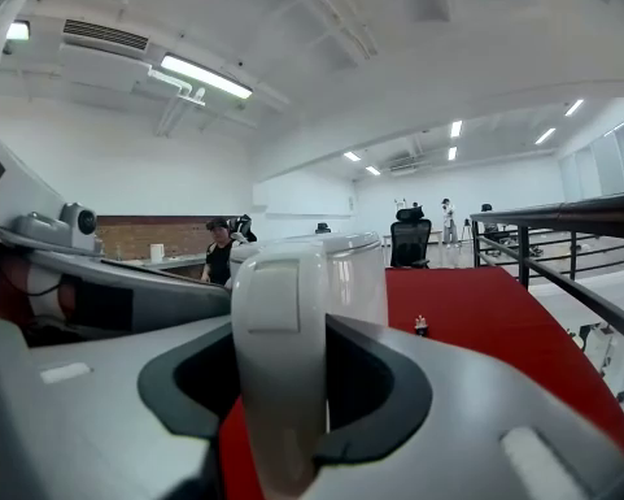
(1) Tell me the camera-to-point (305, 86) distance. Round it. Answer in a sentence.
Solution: Seen from the camera, point (305, 86) lies at a depth of 2.3 metres.
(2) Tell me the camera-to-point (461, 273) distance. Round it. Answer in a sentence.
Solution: Seen from the camera, point (461, 273) lies at a depth of 0.7 metres.
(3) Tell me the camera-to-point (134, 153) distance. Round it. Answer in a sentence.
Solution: Seen from the camera, point (134, 153) lies at a depth of 1.8 metres.
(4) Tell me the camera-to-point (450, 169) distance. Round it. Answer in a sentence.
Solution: Seen from the camera, point (450, 169) lies at a depth of 4.6 metres.
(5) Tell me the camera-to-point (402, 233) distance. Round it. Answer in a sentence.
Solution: Seen from the camera, point (402, 233) lies at a depth of 2.0 metres.
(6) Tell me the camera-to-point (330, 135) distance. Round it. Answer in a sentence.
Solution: Seen from the camera, point (330, 135) lies at a depth of 2.4 metres.
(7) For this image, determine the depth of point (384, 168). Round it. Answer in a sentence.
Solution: Point (384, 168) has a depth from the camera of 5.4 metres.
